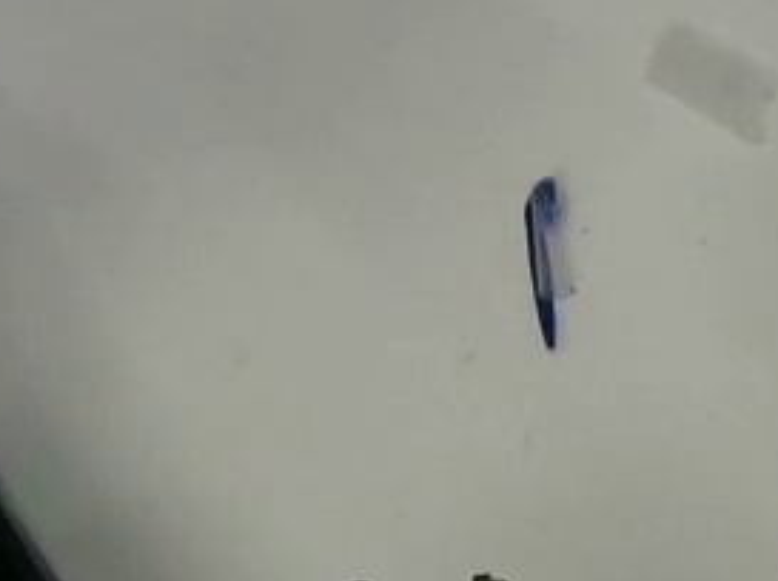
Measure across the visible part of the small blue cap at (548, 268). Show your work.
True span ≈ 5.0 cm
Edges: (539, 181), (557, 345)
Span in the image = √((557 - 539)² + (345 - 181)²) = 165 px
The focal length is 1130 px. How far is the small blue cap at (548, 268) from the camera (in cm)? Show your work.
Depth = focal length · true span / span in the image = 1130 · 5.0 / 165 = 34.2 cm
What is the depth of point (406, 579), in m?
0.355
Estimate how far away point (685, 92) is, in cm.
31.3
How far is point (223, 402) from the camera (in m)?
0.419
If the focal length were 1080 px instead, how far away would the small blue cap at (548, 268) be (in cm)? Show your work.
Depth = focal length · true span / span in the image = 1080 · 5.0 / 165 = 32.7 cm
